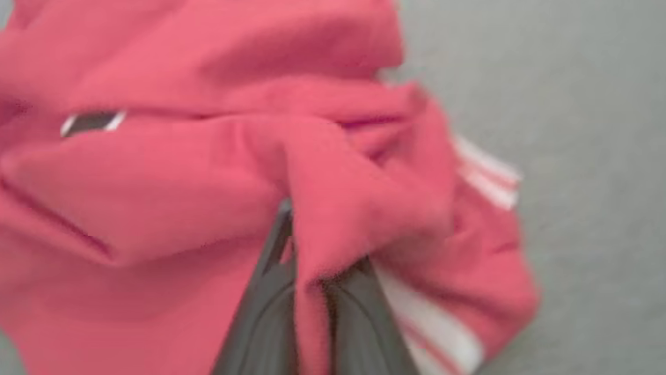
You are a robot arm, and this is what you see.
| camera range to point (503, 106) | 20.4 centimetres |
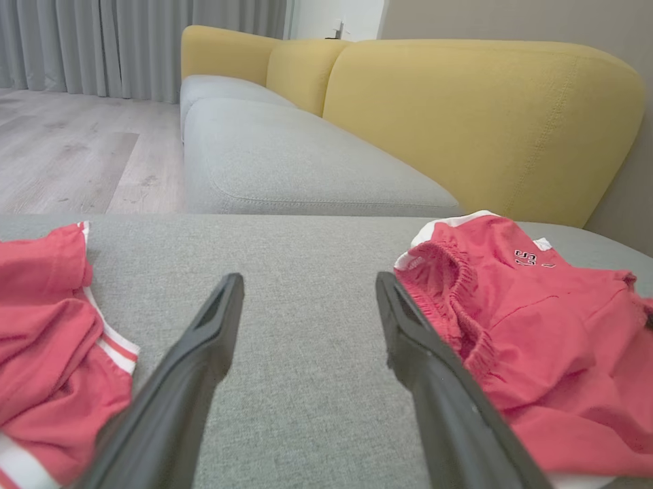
| camera range to point (294, 459) | 14.9 centimetres |
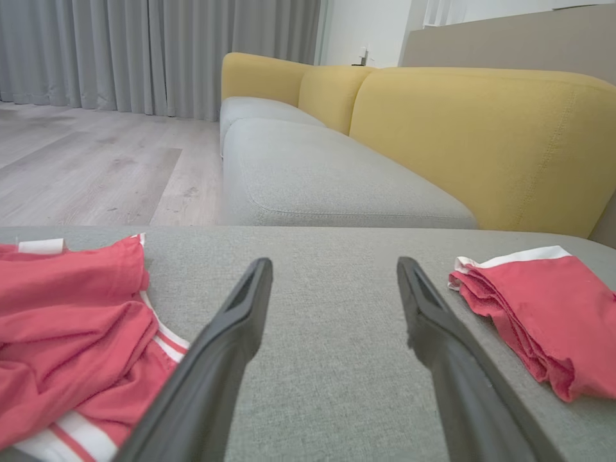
| camera range to point (400, 357) | 22.2 centimetres |
